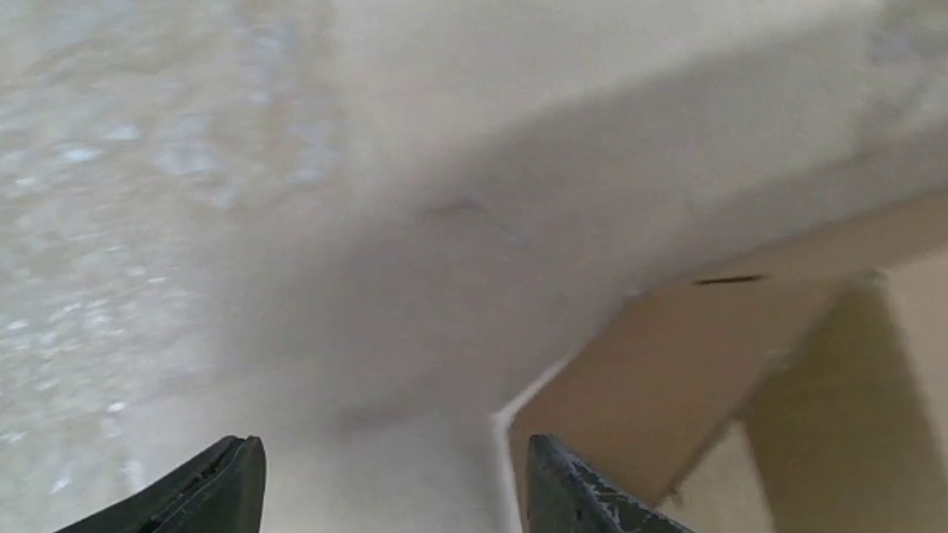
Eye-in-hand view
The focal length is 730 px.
viewer distance to the brown cardboard paper box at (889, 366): 0.120 m.
the brown cardboard paper box lateral side relative to the gripper: Right.
